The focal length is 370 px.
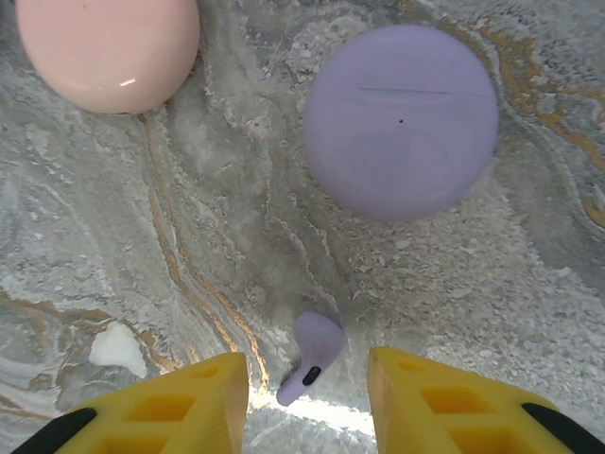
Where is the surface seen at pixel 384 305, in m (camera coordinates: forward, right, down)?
(0.114, 0.025, 0.025)

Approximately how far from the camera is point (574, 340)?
4.26 inches

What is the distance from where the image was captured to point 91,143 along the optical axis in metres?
0.119

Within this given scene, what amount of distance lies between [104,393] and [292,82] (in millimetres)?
124

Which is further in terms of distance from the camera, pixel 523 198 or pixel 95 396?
pixel 95 396

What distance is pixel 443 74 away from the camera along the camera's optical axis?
86mm

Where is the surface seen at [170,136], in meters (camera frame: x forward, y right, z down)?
(0.116, -0.042, -0.028)

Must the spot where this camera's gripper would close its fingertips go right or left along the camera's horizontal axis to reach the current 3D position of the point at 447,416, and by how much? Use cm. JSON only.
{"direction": "right", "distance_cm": 2.2}

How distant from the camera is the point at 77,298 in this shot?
0.414 ft

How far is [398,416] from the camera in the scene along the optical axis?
67 mm

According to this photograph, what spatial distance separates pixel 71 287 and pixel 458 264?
5.02 inches

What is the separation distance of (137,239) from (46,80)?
5.2 cm

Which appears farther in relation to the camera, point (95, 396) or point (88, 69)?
point (95, 396)

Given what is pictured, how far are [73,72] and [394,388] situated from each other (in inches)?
4.37

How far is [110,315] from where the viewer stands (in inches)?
4.94

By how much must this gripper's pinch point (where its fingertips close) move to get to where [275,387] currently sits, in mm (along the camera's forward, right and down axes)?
(28, -11, 17)

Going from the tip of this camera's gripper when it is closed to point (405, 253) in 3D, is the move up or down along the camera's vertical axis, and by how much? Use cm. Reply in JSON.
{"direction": "up", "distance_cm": 2.8}

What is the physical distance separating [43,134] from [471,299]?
14.6cm

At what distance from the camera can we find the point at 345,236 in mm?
113

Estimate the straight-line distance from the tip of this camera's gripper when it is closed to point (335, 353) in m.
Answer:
0.019

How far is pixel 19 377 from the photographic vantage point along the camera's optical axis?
0.436 ft

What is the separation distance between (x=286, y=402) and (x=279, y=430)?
1.3cm

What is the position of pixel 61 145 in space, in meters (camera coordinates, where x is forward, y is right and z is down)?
(0.121, -0.080, -0.027)

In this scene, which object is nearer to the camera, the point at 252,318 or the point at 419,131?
the point at 419,131

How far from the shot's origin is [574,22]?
0.324 ft
